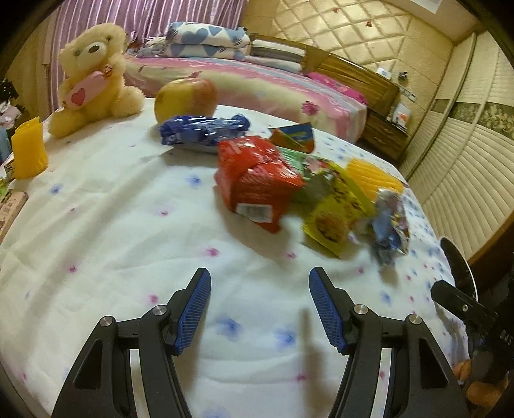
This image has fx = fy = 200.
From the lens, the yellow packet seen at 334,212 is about 15.6 centimeters away.
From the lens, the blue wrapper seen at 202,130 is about 18.9 centimeters away.
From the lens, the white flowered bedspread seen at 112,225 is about 13.1 centimeters away.
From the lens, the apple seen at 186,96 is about 20.4 centimeters away.
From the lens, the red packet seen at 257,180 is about 14.4 centimeters away.
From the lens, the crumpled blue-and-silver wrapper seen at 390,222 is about 16.0 centimeters away.
